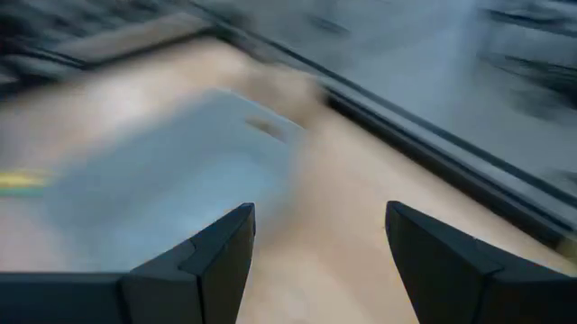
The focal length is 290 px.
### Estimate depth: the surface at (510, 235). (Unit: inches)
9.9 in

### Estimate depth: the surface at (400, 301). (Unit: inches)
8.6 in

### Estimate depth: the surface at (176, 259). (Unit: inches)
2.5 in

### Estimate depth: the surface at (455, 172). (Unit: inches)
11.4 in

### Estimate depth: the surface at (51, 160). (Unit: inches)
14.9 in

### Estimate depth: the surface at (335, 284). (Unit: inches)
9.1 in

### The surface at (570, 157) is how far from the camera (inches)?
55.8 in

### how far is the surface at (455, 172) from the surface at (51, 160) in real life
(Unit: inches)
19.2 in

